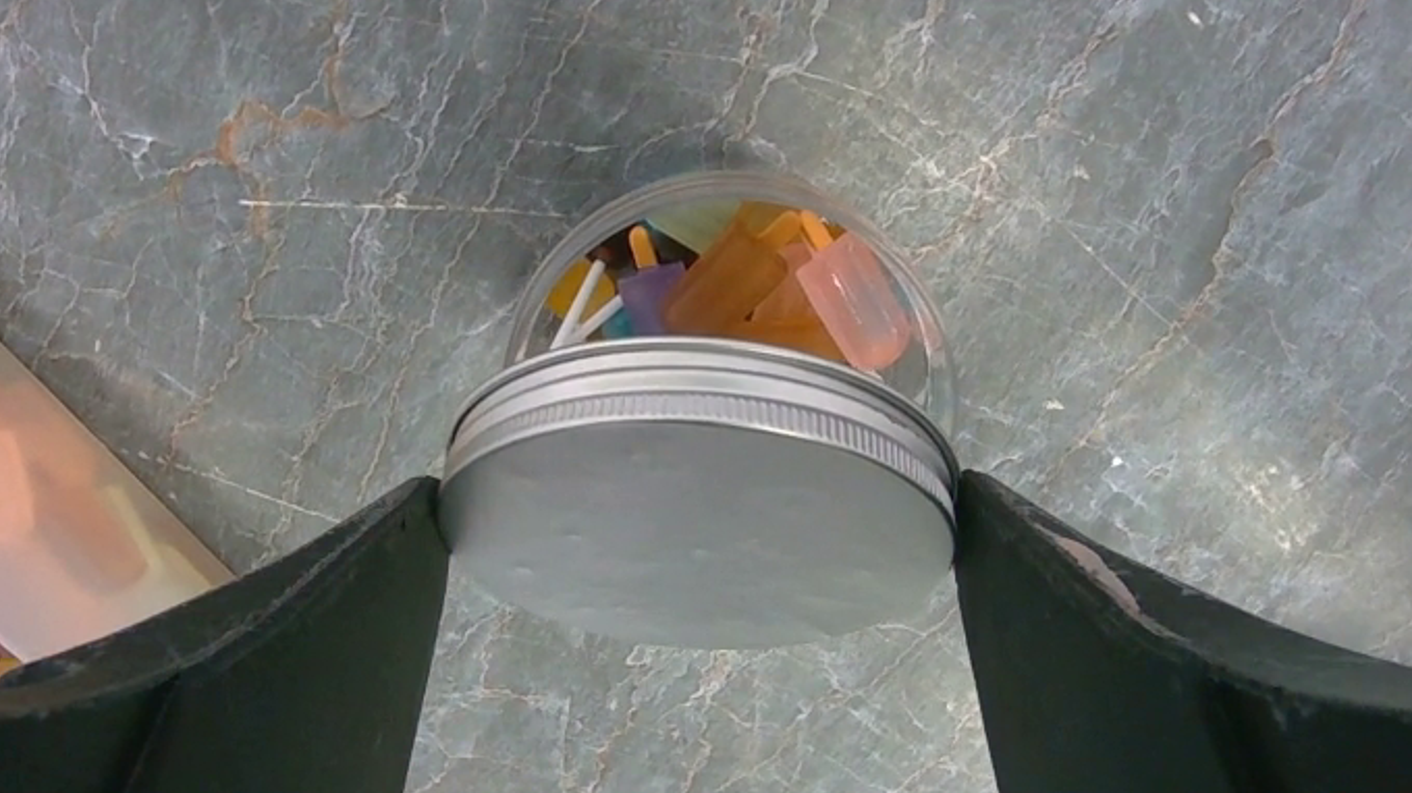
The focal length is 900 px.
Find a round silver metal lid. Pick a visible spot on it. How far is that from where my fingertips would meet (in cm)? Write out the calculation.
Where the fingertips would meet: at (700, 491), depth ≈ 14.9 cm
Round silver metal lid: at (700, 484), depth ≈ 12.8 cm
Forward = object depth - fingertip depth = 12.8 - 14.9 = -2.1 cm
Right of the fingertips ≈ 0.0 cm
Down from the fingertips ≈ -0.4 cm
Total distance = √(forward² + right² + down²) = √((-2.1)² + 0.0² + (-0.4)²) = 2.1 cm
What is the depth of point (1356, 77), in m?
0.201
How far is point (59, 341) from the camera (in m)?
0.212
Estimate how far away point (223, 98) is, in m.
0.195
